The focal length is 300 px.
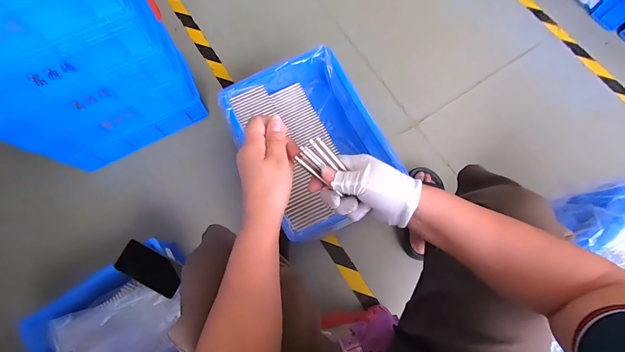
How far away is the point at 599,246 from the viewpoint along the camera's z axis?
52.3 centimetres

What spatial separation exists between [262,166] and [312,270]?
0.556 meters

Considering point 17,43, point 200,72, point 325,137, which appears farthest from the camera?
point 200,72

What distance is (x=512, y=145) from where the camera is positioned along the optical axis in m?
1.245

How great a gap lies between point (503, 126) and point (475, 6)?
49.6 centimetres

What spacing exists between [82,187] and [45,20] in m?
0.447

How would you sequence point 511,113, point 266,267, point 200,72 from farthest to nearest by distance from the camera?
point 511,113 > point 200,72 > point 266,267

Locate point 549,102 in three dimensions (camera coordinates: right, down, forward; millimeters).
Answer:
(865, -268, 1085)

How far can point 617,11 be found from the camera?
36.77 inches

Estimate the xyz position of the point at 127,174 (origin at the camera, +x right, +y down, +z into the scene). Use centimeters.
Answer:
(-54.4, -0.3, 87.1)

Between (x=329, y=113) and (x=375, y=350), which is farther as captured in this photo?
(x=329, y=113)

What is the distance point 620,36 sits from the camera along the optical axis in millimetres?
972

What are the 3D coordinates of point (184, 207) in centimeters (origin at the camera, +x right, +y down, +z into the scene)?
(-40.4, 10.0, 93.7)

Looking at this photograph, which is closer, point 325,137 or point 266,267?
point 266,267

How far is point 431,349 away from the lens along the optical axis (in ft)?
1.325

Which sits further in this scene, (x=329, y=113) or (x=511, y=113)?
(x=511, y=113)

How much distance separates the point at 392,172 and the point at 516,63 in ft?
3.668

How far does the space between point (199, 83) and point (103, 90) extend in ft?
1.079

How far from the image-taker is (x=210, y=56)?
0.977 metres

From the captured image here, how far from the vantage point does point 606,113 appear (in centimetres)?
95.0

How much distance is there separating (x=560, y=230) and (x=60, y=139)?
1.006m

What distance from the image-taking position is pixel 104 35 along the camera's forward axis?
551 millimetres

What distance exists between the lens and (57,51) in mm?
537
